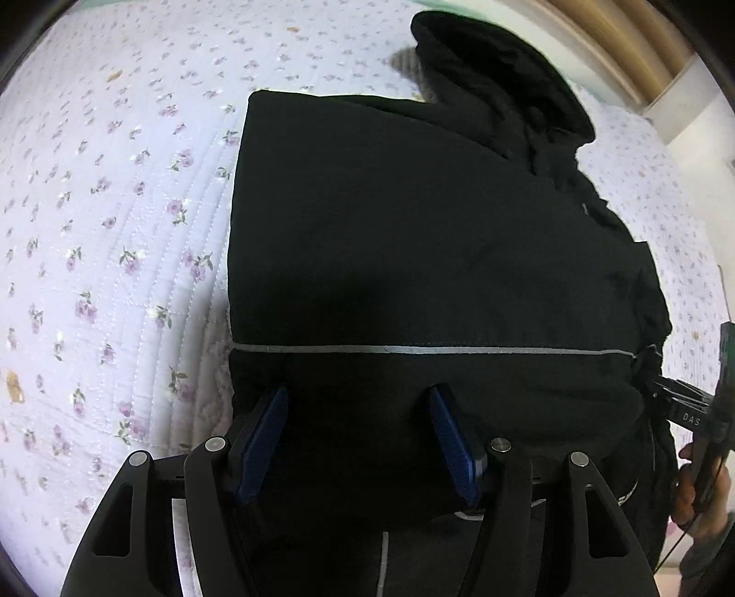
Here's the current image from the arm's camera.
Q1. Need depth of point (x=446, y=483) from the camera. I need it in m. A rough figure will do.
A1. About 0.11 meters.

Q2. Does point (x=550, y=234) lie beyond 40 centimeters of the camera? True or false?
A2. False.

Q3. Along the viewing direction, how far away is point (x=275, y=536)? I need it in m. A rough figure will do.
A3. About 0.09 meters.

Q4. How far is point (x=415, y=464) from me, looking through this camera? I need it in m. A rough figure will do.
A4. About 0.11 meters.

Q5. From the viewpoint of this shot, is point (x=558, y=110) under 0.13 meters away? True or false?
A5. False.

